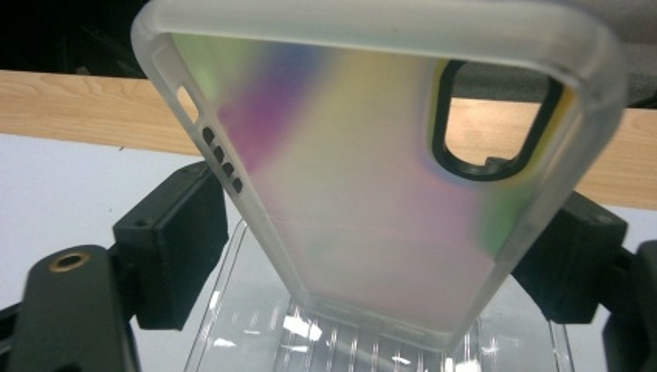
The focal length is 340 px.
nearer the camera, point [79, 62] or point [55, 166]: point [55, 166]
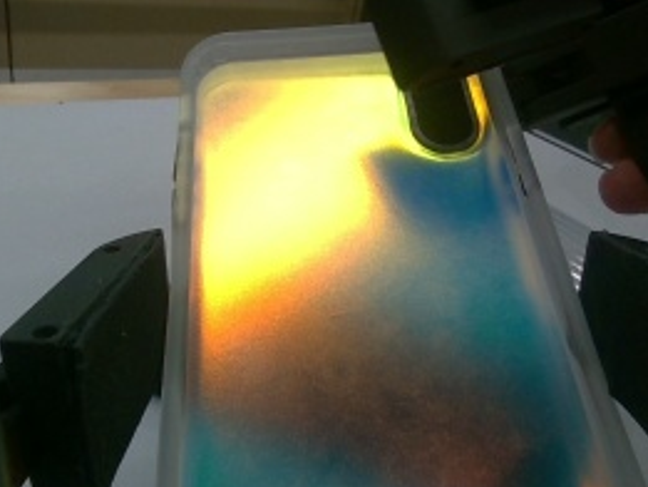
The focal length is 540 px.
nearer the camera, point [544, 408] or point [127, 38]: point [544, 408]
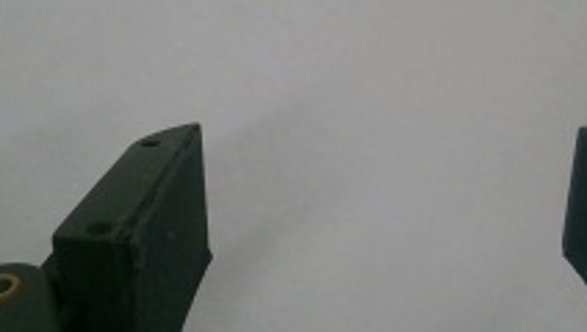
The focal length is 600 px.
nearer the camera, point [84, 286] or point [297, 40]: point [84, 286]
